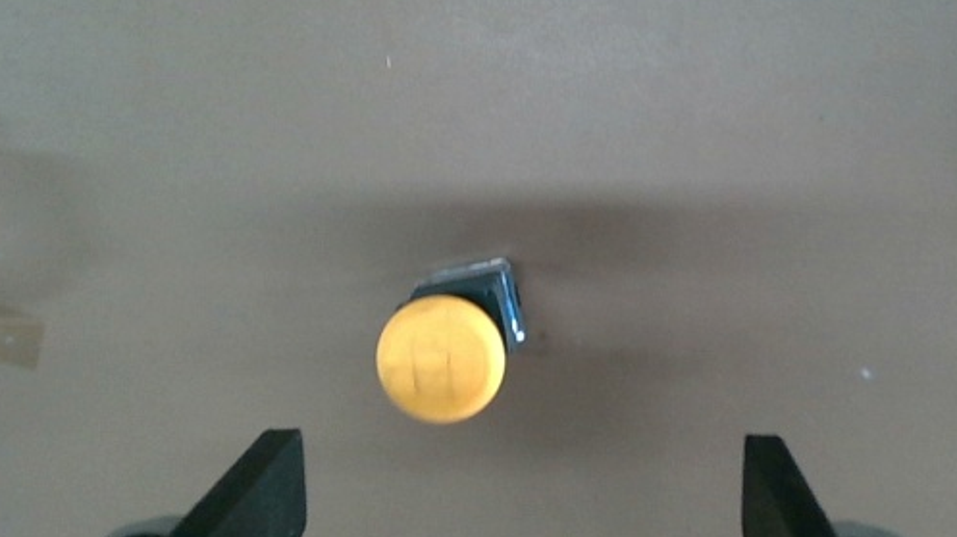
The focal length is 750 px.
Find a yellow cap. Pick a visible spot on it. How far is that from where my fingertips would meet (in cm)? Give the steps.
Where the fingertips would meet: pixel (531, 453), depth: about 16.4 cm
Yellow cap: pixel (441, 360), depth: about 22.0 cm
Forward = object depth - fingertip depth = 22.0 - 16.4 = 5.6 cm
Right of the fingertips: about -3.0 cm
Down from the fingertips: about -0.7 cm
Straight-line distance = sqrt(forward^2 + right^2 + down^2) = sqrt(5.6^2 + (-3.0)^2 + (-0.7)^2) = 6.4 cm
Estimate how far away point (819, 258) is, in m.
0.298
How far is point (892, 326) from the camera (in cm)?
30.0
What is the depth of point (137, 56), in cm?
29.3
